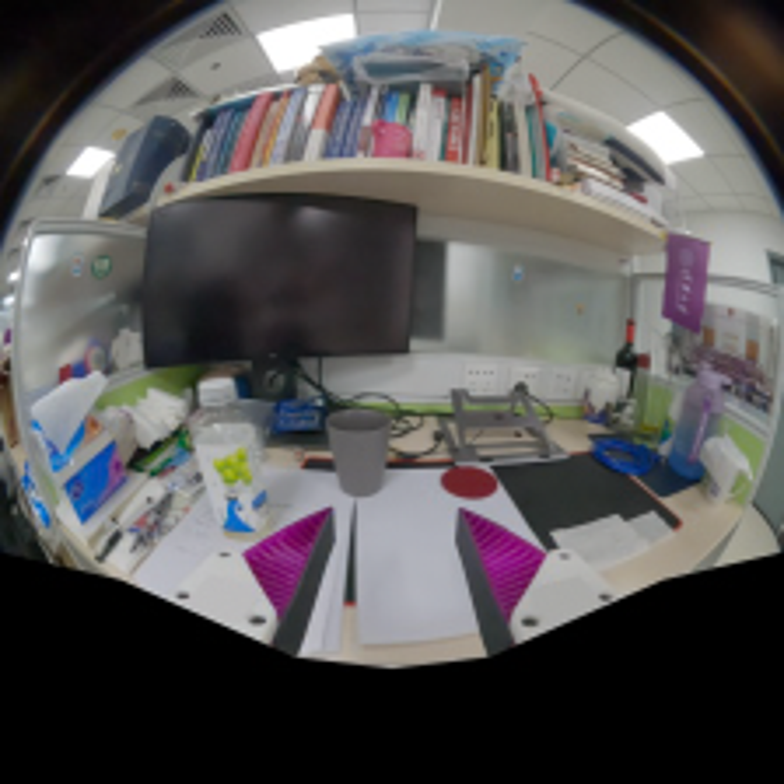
Relative to the camera, what is the 3D location of the grey cup? Give three values in inches along the axes x right, y forward, z up.
(-1.6, 14.1, -2.3)
Give the large dark monitor's coordinates in the camera frame, in inches, with axes x right, y forward, z up.
(-11.0, 18.7, 8.2)
